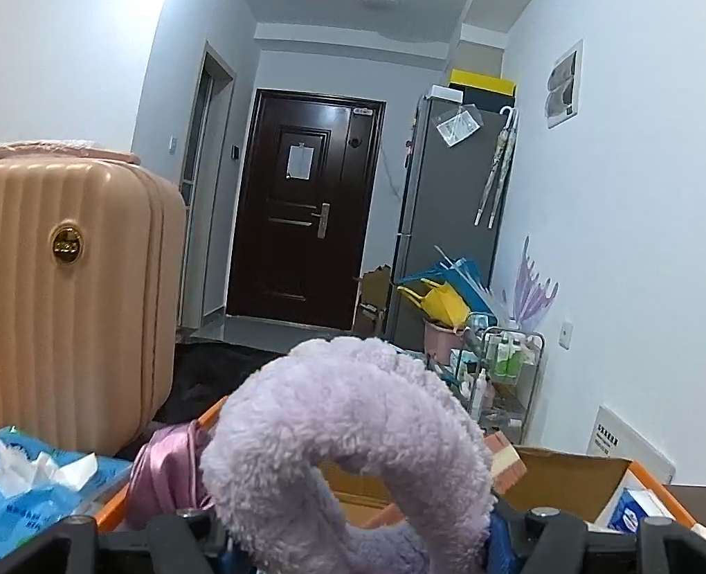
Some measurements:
I need to know: is pixel [152, 240] nearer the camera than pixel [529, 305] is?
Answer: yes
In this photo, does pixel [587, 478] lie less than 50 centimetres from the point the shot was taken from?
Answer: yes
Determine the additional camera distance of pixel [364, 108] over pixel [692, 438]. Give it in centimetres. Tell me briefly.
Answer: The distance from the camera to pixel [364, 108] exceeds that to pixel [692, 438] by 355.5 centimetres.
Which object, pixel [682, 236] or pixel [338, 23], has more distance to the camera? Tell me briefly.
Answer: Of pixel [682, 236] and pixel [338, 23], the one with the larger depth is pixel [338, 23].
Estimate how far pixel [529, 305] lies from pixel [682, 236] in the physical scene. Give it in centimetres. Tell me briefly.
Answer: The direct distance between pixel [682, 236] and pixel [529, 305] works out to 108.5 centimetres.
What distance separates pixel [338, 23] from pixel [364, 108]? Give it in centimetres. Tell me briefly.
Answer: Going straight from pixel [338, 23] to pixel [364, 108] covers 81.1 centimetres.
